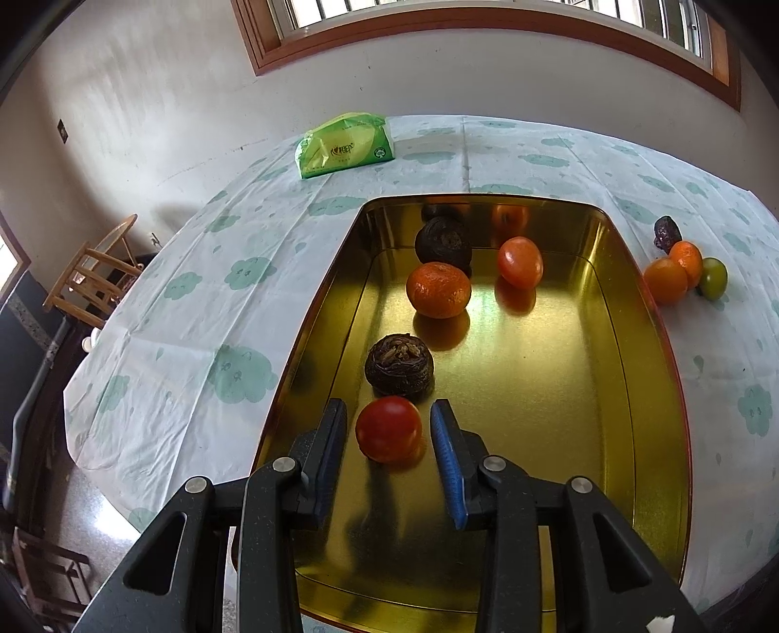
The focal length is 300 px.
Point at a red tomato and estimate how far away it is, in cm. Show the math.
Location: (388, 429)
Edges: (356, 437), (420, 421)
Size in the image = √((420 − 356)² + (437 − 421)²) = 66 px
Actual size ≈ 2.9 cm
Depth = focal length × actual size / size in the image = 300 × 2.9 / 66 = 13.2 cm
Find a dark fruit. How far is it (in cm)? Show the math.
Location: (398, 365)
Edges: (366, 360), (433, 369)
Size in the image = √((433 − 366)² + (369 − 360)²) = 68 px
Actual size ≈ 3.5 cm
Depth = focal length × actual size / size in the image = 300 × 3.5 / 68 = 15.4 cm
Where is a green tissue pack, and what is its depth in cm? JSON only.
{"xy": [355, 139], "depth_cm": 33.9}
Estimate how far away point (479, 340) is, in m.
0.173
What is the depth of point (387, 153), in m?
0.352
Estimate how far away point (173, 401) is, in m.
0.188
